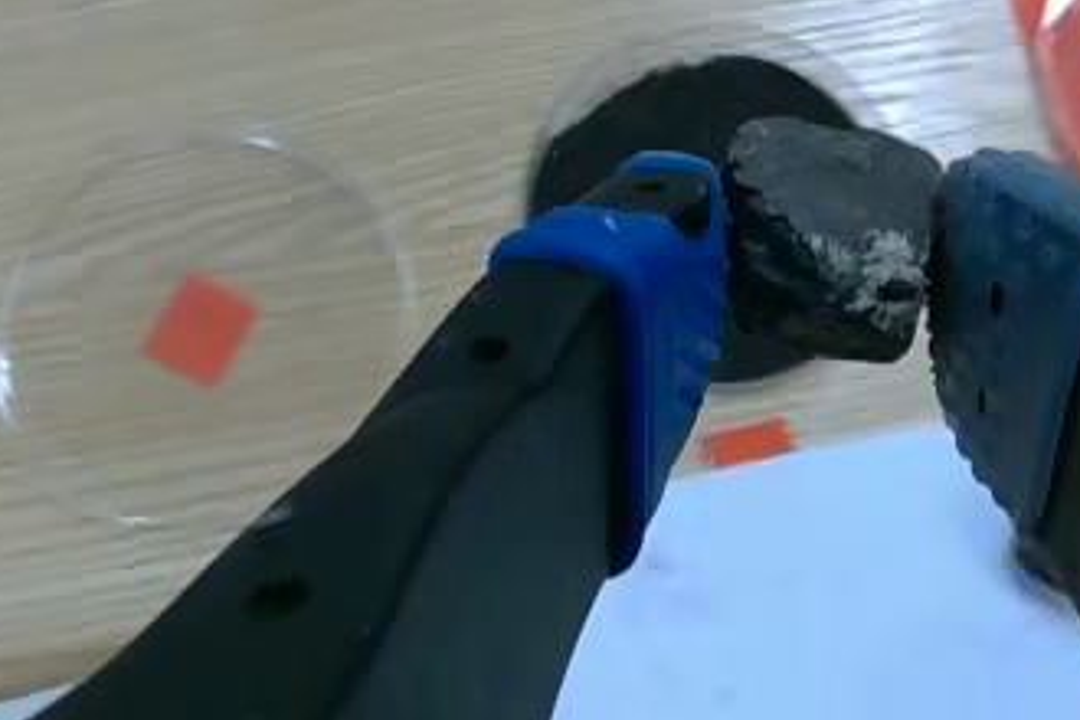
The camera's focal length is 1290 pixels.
the red square at [198, 335] - width = 19 millimeters
